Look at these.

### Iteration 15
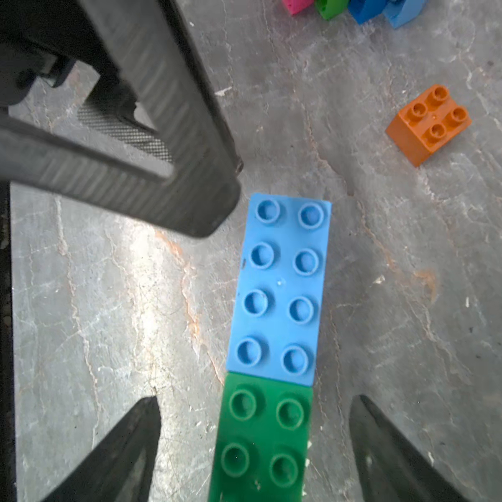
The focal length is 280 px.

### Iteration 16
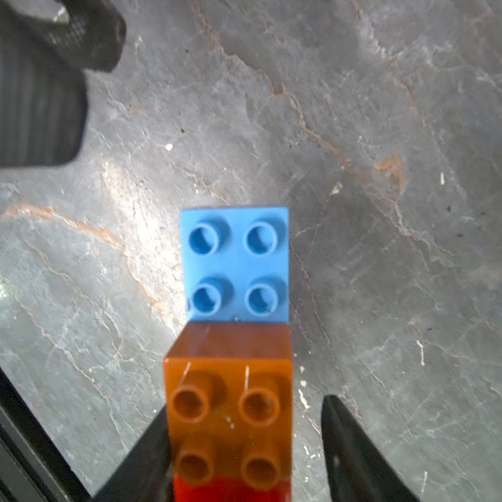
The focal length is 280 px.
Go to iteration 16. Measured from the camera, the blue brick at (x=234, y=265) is 3.2 inches away.
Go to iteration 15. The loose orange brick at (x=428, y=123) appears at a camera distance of 6.7 inches.
